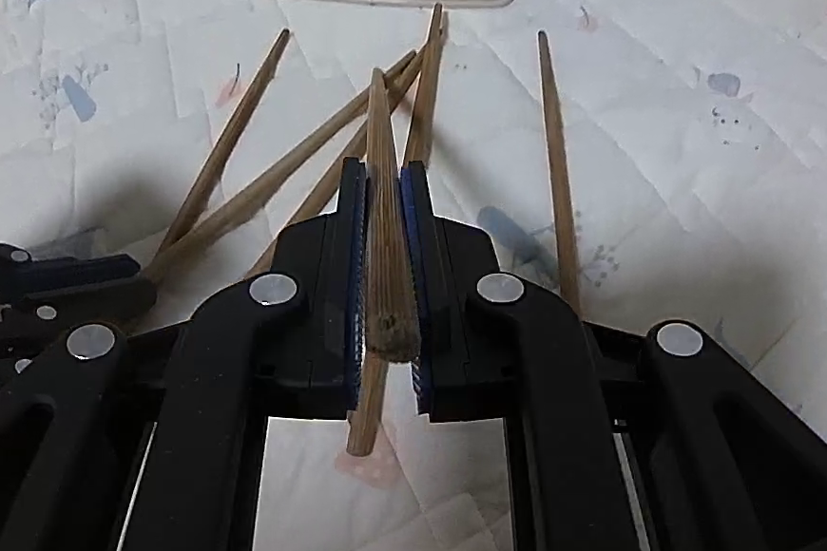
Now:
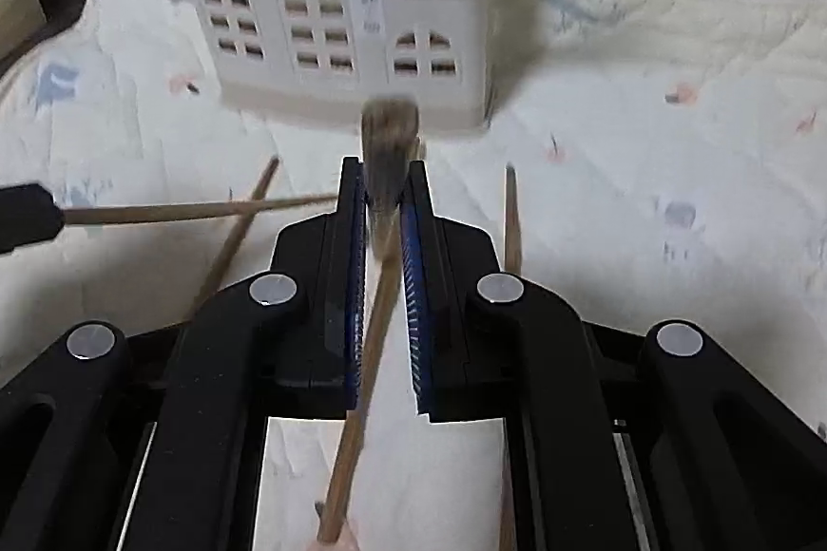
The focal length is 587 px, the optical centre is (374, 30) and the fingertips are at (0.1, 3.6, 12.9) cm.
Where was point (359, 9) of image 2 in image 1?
out of view
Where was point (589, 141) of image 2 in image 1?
[622, 12]
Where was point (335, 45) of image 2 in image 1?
out of view
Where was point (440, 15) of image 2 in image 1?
out of view
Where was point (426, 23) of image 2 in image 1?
out of view
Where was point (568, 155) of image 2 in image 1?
[602, 24]
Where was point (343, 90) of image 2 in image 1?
out of view
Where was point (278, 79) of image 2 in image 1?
out of view
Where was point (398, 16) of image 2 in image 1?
out of view
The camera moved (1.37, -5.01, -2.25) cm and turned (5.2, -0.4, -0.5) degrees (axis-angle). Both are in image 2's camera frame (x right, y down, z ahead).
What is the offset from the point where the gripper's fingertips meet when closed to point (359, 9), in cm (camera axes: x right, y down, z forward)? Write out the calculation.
Same point in image 1: out of view, so can't triangulate
Depth by eye ~ 32.8 cm
Right of the camera = (x - centre x) * depth / focal length = (359 - 374) * 32.8 / 587 = -0.8 cm
Down from the camera = (y - centre y) * depth / focal length = (9 - 30) * 32.8 / 587 = -1.2 cm
From the fingertips = (right, down, depth) - fingertips = (-0.8, -1.2, 32.8) - (0.1, 3.6, 12.9) = (-0.9, -4.8, 19.9) cm
Would the fingertips close on that exact spot? no
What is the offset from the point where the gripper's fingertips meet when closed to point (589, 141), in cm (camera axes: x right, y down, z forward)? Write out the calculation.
Same point in image 1: (622, 12)
Lens distortion: too large to triangulate
Depth by eye ~ 34.8 cm
Right of the camera ~ 13.6 cm
Down from the camera ~ 7.0 cm
From the fingertips = (right, down, depth) - fingertips = (13.6, 7.0, 34.8) - (0.1, 3.6, 12.9) = (13.5, 3.4, 21.9) cm
Would the fingertips close on that exact spot? no
